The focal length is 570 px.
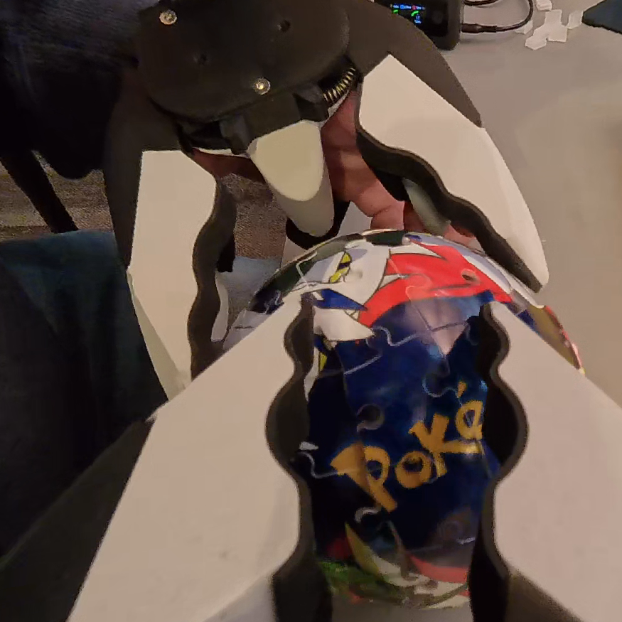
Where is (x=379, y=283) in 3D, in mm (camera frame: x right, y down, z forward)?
(20, -7, 153)

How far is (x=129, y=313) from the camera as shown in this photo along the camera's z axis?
37.6 centimetres

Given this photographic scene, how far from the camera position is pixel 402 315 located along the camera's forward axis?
14.6 cm

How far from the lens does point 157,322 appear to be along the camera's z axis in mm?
188

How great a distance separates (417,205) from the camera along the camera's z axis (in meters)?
0.21

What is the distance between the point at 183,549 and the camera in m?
0.07

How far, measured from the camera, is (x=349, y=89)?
0.21 meters

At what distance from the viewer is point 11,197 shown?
5.633 ft

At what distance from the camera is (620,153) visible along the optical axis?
387 mm

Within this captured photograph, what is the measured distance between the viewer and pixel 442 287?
0.15 m
